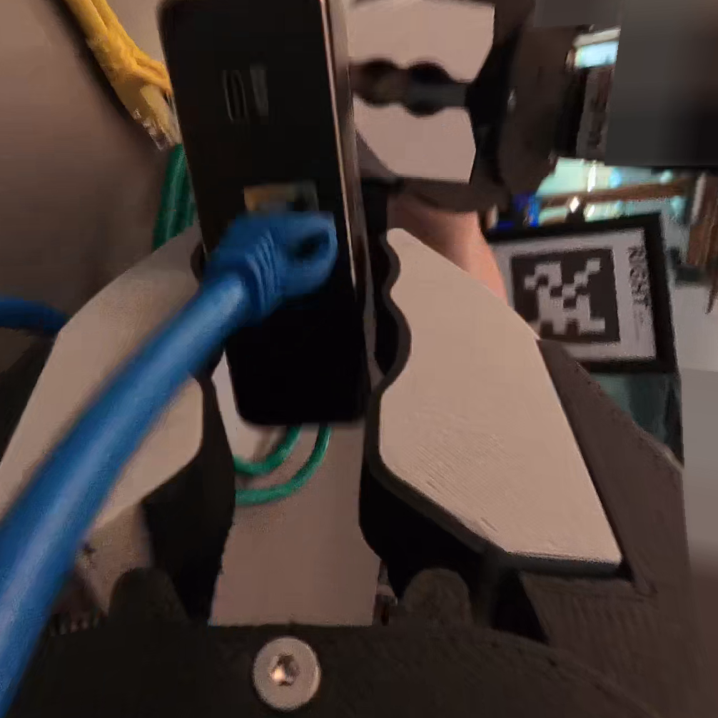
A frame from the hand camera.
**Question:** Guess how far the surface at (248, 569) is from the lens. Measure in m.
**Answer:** 0.246 metres

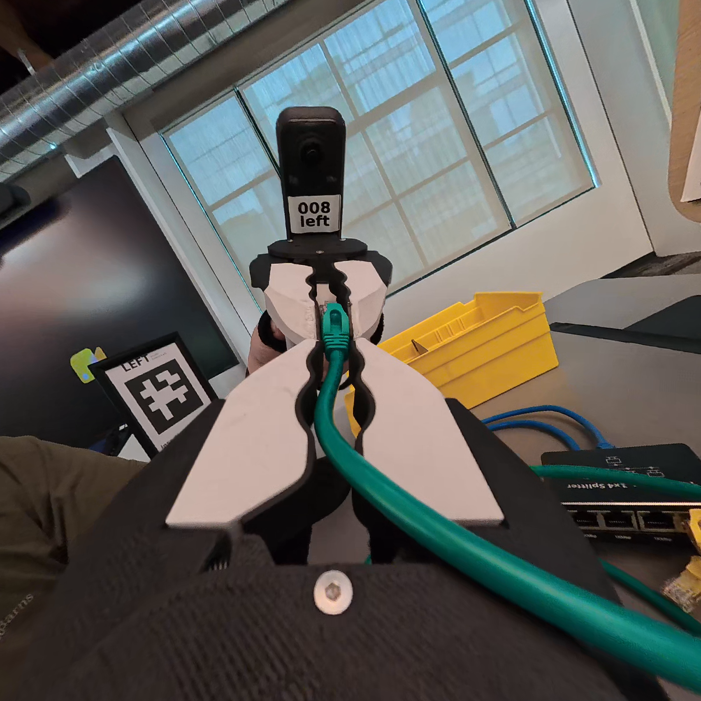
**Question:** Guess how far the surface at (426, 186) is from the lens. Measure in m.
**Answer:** 2.865 metres

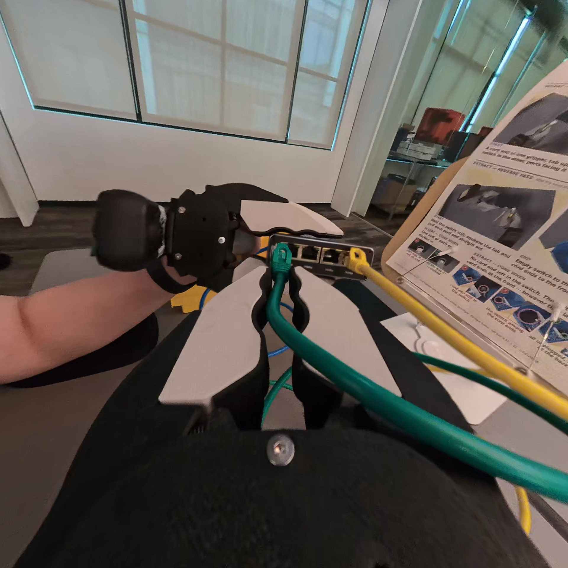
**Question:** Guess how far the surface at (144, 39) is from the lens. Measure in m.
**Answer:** 1.917 metres

